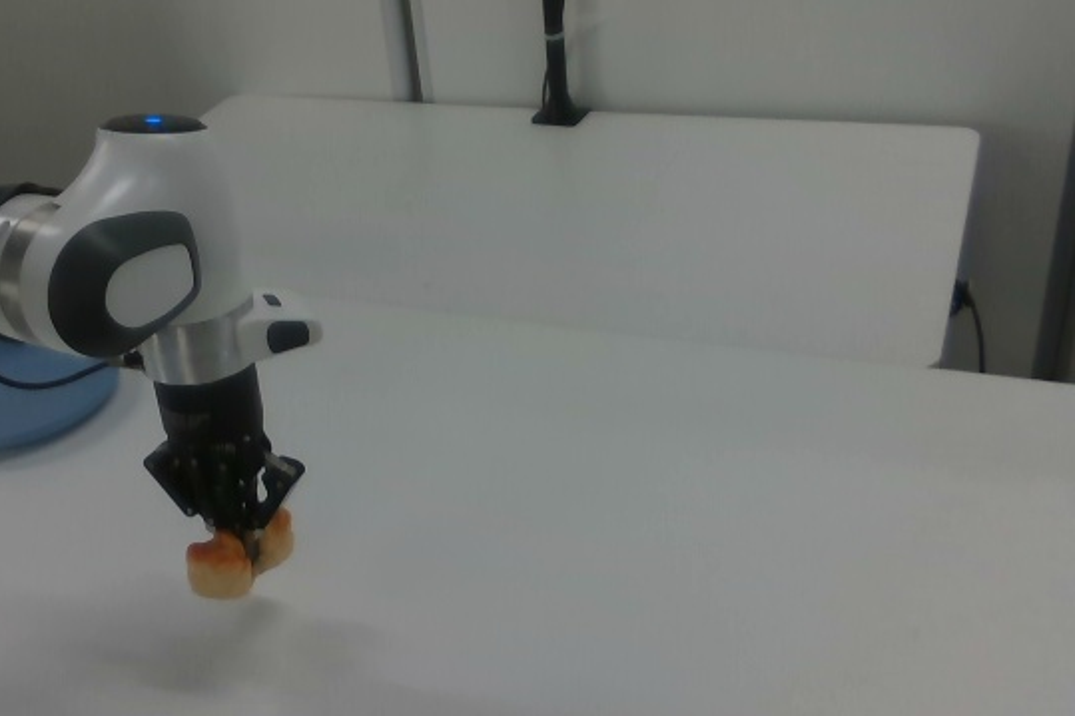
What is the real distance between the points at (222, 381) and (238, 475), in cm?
8.2
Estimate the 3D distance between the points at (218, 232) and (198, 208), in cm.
2.4
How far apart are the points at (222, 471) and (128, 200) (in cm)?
23.7
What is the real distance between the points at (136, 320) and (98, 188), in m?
0.085
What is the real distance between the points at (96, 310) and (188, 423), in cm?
16.0
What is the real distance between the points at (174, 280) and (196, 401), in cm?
12.0
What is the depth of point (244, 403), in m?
0.878
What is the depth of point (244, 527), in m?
0.933
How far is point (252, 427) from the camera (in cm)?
89.0
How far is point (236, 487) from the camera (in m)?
0.912
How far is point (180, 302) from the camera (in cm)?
77.8
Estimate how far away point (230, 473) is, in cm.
90.2
